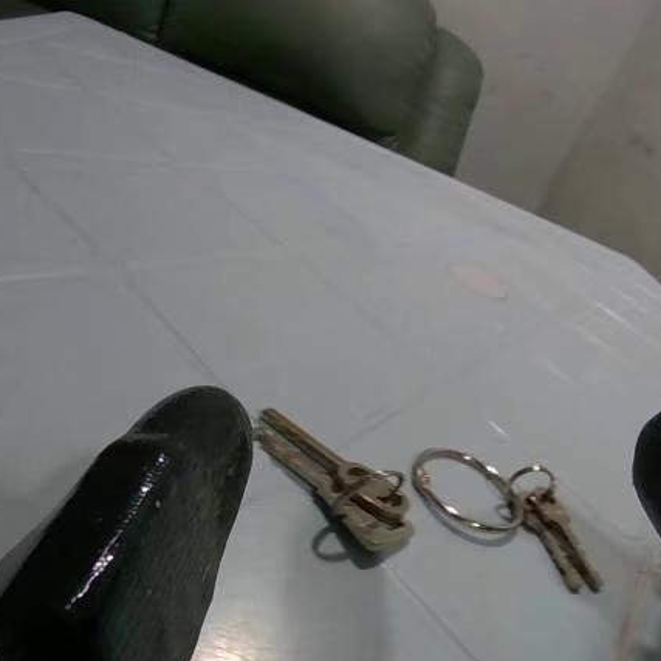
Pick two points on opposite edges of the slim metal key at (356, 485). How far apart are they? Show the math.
Real size ≈ 5.6 cm
Endpoints: (286, 416), (409, 538)
Size in pixels = √((409 - 286)² + (538 - 416)²) = 173 px
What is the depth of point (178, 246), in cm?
28.9
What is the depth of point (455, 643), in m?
0.163
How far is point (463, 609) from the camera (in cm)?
17.4
